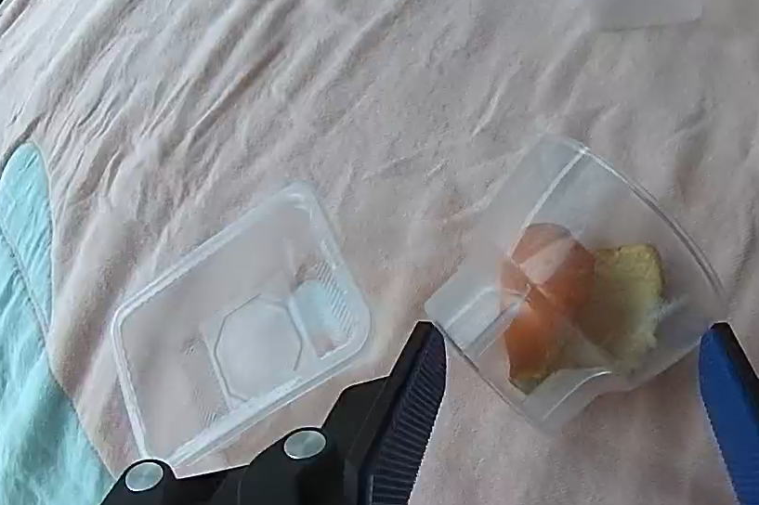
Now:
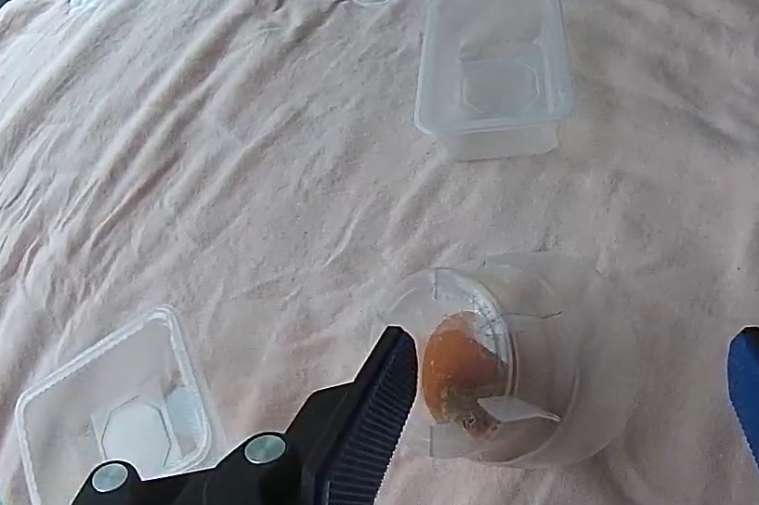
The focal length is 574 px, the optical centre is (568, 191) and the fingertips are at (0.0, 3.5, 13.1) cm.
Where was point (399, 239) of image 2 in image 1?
[551, 106]
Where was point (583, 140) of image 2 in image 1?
[726, 10]
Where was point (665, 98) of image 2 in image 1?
out of view
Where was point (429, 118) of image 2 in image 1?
out of view
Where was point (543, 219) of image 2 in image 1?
[697, 84]
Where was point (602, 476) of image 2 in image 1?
out of view
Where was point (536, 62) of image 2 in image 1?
out of view
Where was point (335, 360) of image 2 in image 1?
[495, 232]
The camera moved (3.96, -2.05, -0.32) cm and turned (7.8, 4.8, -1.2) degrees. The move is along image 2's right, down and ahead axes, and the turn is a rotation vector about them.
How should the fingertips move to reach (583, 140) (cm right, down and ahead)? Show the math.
In image 1: (726, 10)
Lens distortion: too large to triangulate
Depth by eye ≈ 23.3 cm
Right of the camera = (x - centre x) × depth / focal length = (583 - 568) × 23.3 / 574 = 0.6 cm
Down from the camera = (y - centre y) × depth / focal length = (140 - 191) × 23.3 / 574 = -2.1 cm
Offset = (right, down, depth) - fingertips = (0.6, -2.1, 23.3) - (0.0, 3.5, 13.1) = (0.6, -5.6, 10.2) cm
If I closed now, would that point be between the fingertips? no
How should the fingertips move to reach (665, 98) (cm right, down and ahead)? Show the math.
In image 1: out of view, so can't triangulate
Depth by eye ≈ 24.9 cm
Right of the camera = (x - centre x) × depth / focal length = (665 - 568) × 24.9 / 574 = 4.2 cm
Down from the camera = (y - centre y) × depth / focal length = (98 - 191) × 24.9 / 574 = -4.0 cm
Offset = (right, down, depth) - fingertips = (4.2, -4.0, 24.9) - (0.0, 3.5, 13.1) = (4.2, -7.5, 11.8) cm
If I closed now, would that point be between the fingertips? no
